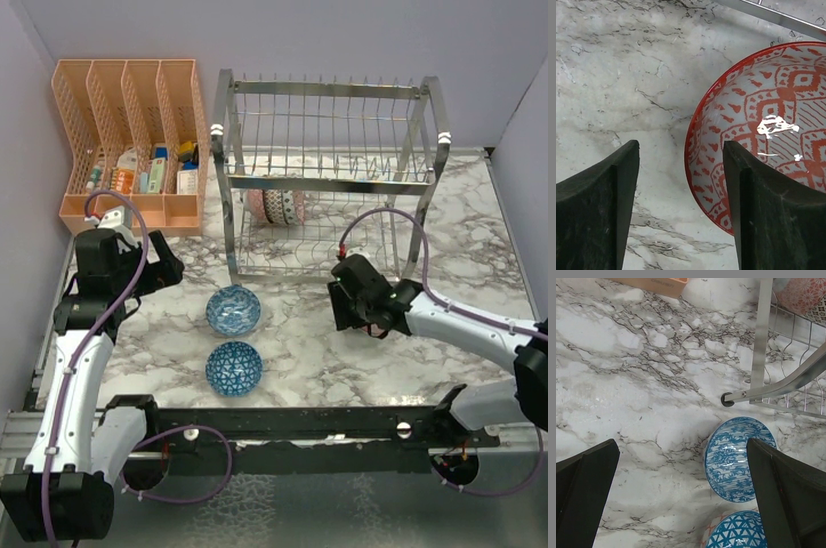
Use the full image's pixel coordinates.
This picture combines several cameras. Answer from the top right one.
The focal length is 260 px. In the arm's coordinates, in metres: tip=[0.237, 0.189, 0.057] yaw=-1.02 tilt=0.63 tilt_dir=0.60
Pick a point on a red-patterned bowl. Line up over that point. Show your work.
Red-patterned bowl: pixel (797, 133)
Where the gripper would land: (681, 145)
Gap right in the image ≈ 0.078 m
Gap up in the image ≈ -0.002 m
Image right, in the arm's axes = (cos(yaw), sin(yaw)) = (cos(-1.02), sin(-1.02)) = (0.523, -0.852)
Image up, in the arm's axes = (-sin(yaw), cos(yaw)) = (0.852, 0.523)
Move = gap right × image right + gap up × image up = 0.078 × (0.523, -0.852) + (-0.002) × (0.852, 0.523) = (0.039, -0.068) m
New position = tip + move = (0.237, 0.189) + (0.039, -0.068) = (0.276, 0.121) m
Length of the move = √(0.039² + (-0.068)²) = 0.078 m
Lined up already (within 0.02 m)? 0.078 ≥ 0.02, so no
